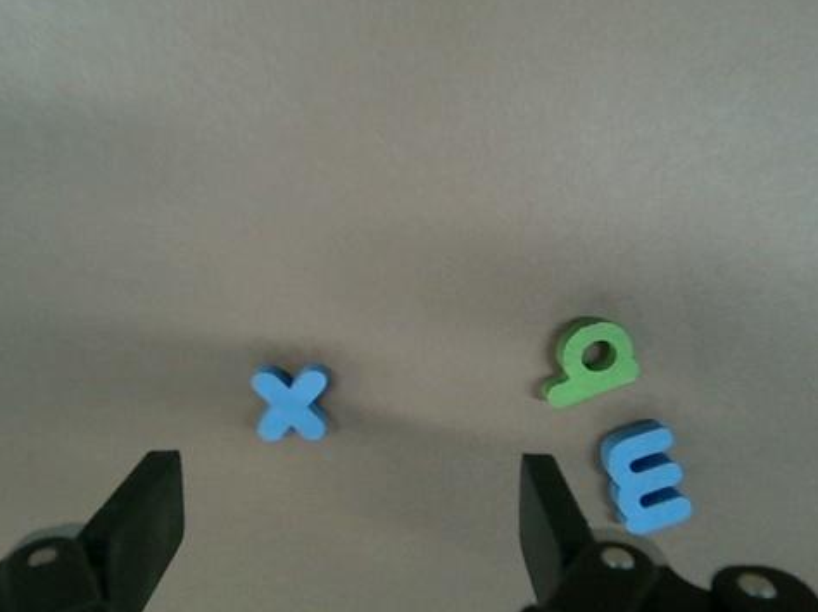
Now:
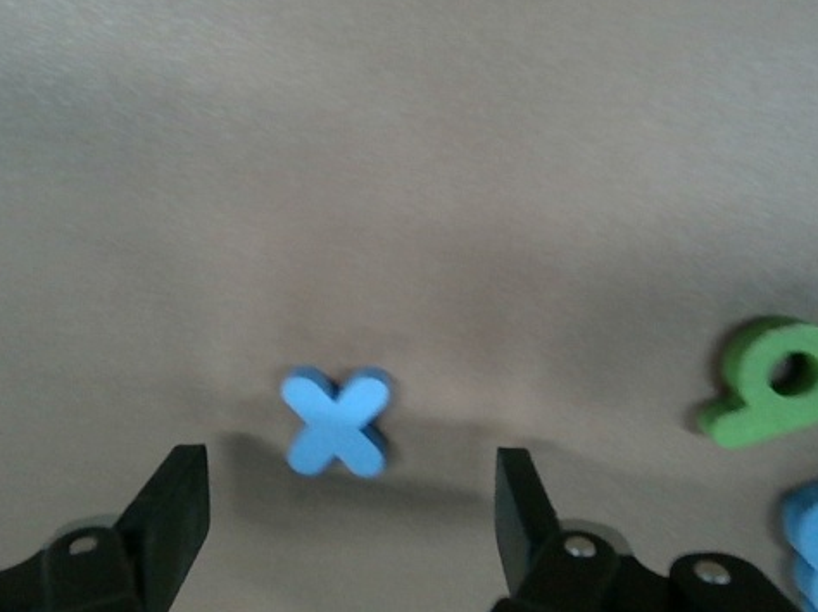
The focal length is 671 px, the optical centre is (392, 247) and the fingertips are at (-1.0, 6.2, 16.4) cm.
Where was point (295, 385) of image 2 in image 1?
[260, 377]
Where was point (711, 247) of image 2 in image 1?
[544, 271]
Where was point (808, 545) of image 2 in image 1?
[615, 471]
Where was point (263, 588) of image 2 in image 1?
[239, 524]
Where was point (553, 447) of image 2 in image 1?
[443, 414]
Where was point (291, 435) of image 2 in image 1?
[259, 413]
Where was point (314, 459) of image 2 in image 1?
[276, 430]
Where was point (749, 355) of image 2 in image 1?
[570, 345]
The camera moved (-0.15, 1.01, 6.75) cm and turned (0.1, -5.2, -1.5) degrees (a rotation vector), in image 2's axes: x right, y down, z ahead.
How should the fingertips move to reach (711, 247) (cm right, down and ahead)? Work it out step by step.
Match in image 1: (544, 271)
Lens distortion: small
Corrected for the turn = (544, 271) rotated by (-0.1, 5.2, 1.5) degrees = (609, 278)
Disparity in x = 609 - 711 = -102 px
Pixels from centre = 609 - 392 = 217 px
Depth = (focal length * move right - pixels from centre * move ahead) / disparity = (671 * (-0.15) - 217 * 6.75) / (-102) = (-100.65 - 1464.75) / (-102) = -1565.4 / (-102) = 15.3 cm
Right of the camera = (x - centre x) * depth / focal length = (711 - 392) * 15.3 / 671 = 7.3 cm
Down from the camera = (y - centre y) * depth / focal length = (247 - 247) * 15.3 / 671 = 0.0 cm
Offset = (right, down, depth) - fingertips = (7.3, 0.0, 15.3) - (-1.0, 6.2, 16.4) = (8.3, -6.2, -1.1) cm
If I closed now, would that point be between the fingertips? no
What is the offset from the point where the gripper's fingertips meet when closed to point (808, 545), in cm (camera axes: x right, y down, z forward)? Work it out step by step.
Match in image 1: (615, 471)
Lens distortion: small
Corrected for the turn = (615, 471) rotated by (-0.1, 5.2, 1.5) degrees = (679, 487)
Disparity in x = 679 - 808 = -129 px
Pixels from centre = 679 - 392 = 287 px
Depth = (focal length * move right - pixels from centre * move ahead) / disparity = (671 * (-0.15) - 287 * 6.75) / (-129) = (-100.65 - 1937.25) / (-129) = -2037.9 / (-129) = 15.8 cm
Right of the camera = (x - centre x) * depth / focal length = (808 - 392) * 15.8 / 671 = 9.8 cm
Down from the camera = (y - centre y) * depth / focal length = (545 - 247) * 15.8 / 671 = 7.0 cm
Offset = (right, down, depth) - fingertips = (9.8, 7.0, 15.8) - (-1.0, 6.2, 16.4) = (10.8, 0.8, -0.6) cm
If I closed now, would that point be between the fingertips? no
